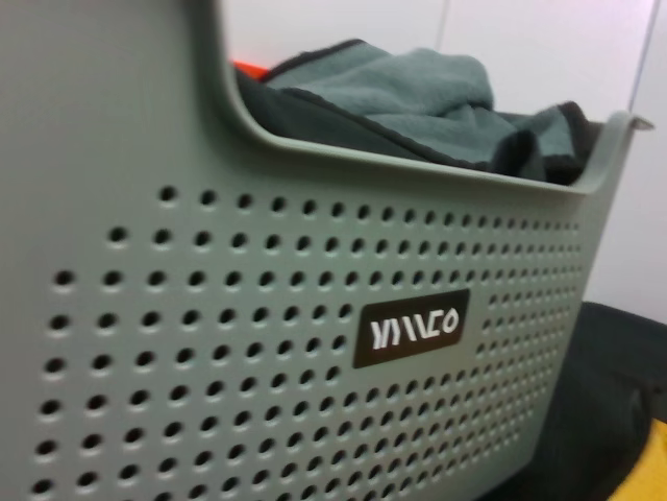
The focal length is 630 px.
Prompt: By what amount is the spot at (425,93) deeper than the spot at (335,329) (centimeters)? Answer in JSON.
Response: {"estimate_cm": 14.9}

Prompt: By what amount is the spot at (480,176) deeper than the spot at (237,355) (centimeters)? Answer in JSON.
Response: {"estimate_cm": 3.4}

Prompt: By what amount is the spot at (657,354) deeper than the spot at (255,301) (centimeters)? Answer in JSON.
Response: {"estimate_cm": 50.2}

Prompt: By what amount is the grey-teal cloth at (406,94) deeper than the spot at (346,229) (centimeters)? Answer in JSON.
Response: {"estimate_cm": 15.3}

